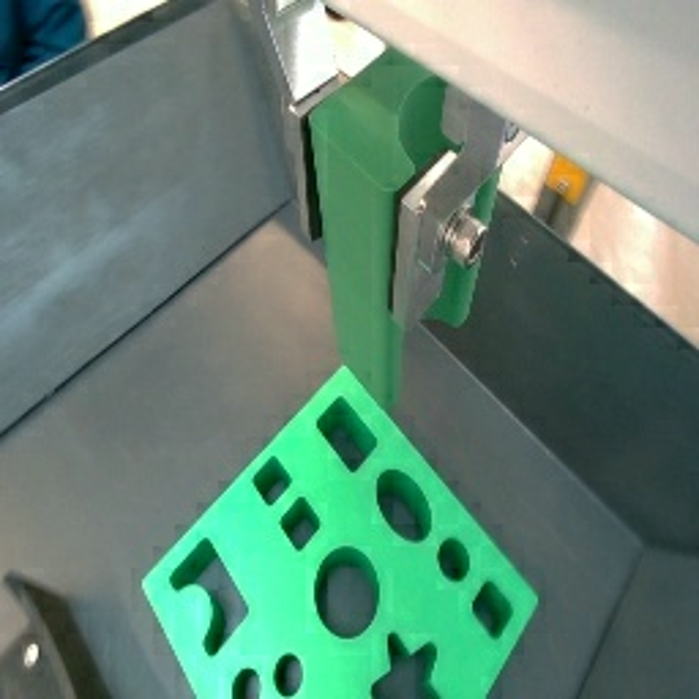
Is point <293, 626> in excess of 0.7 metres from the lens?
No

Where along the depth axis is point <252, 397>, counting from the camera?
~0.469 metres

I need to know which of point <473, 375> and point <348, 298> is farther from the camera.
Point <473, 375>

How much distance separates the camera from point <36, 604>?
~0.330 metres

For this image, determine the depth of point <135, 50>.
~0.479 metres

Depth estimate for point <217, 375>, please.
~0.479 metres

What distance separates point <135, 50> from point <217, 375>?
~0.293 metres

